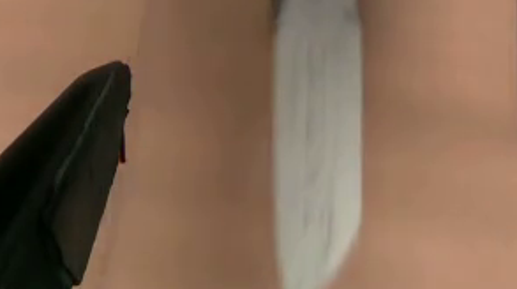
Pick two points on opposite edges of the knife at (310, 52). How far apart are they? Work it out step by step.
Actual span ≈ 4.7 cm
Endpoints: (274, 52), (362, 53)
Span in the image = √((362 - 274)² + (53 - 52)²) = 88 px
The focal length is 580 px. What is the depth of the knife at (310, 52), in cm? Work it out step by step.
Depth = focal length × actual span / span in the image = 580 × 4.7 / 88 = 31.0 cm
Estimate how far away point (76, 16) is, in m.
0.313
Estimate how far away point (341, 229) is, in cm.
27.4
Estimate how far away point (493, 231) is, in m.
0.289
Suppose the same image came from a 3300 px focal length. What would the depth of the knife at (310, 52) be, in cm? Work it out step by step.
Depth = focal length × actual span / span in the image = 3300 × 4.7 / 88 = 176.2 cm
